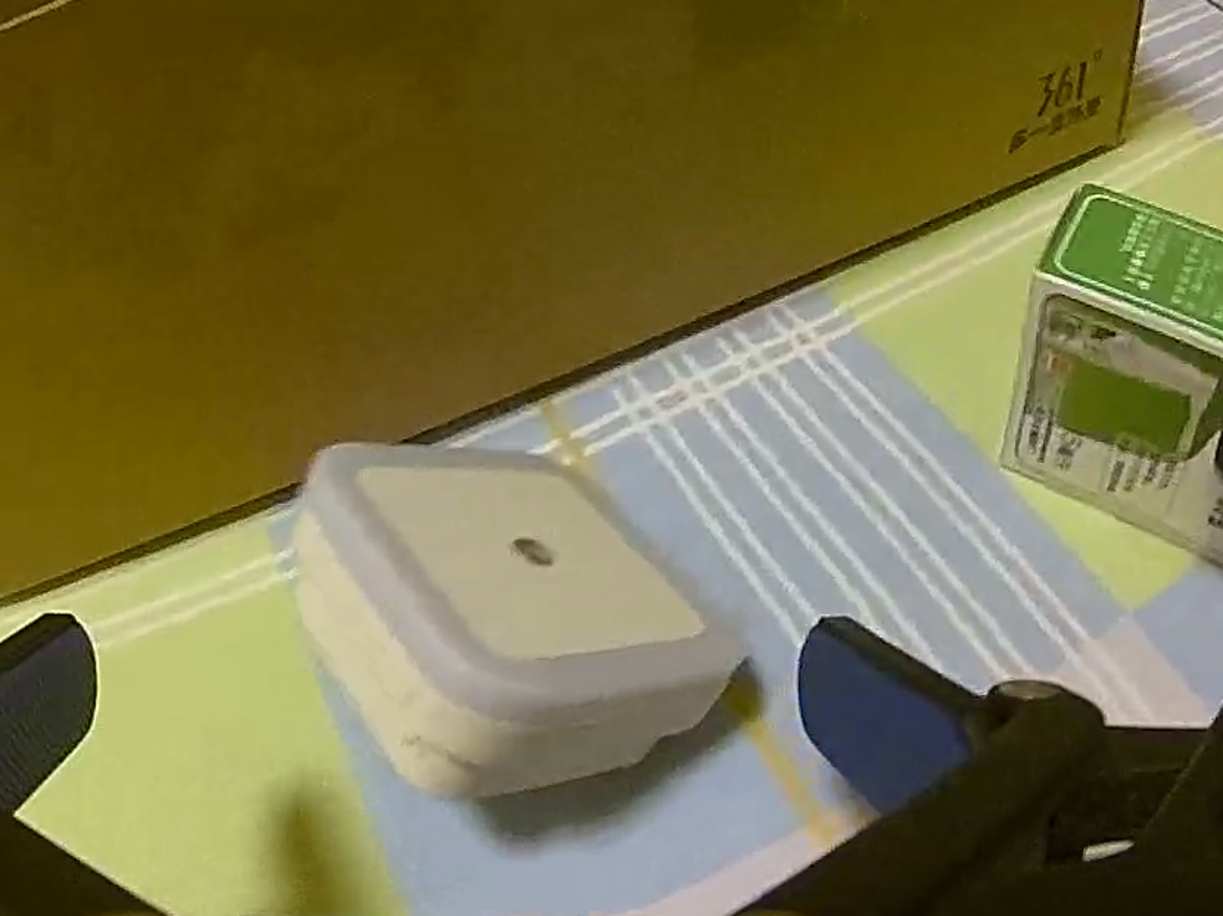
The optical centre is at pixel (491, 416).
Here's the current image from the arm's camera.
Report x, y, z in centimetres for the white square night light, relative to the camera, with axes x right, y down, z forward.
1.0, 4.1, 15.9
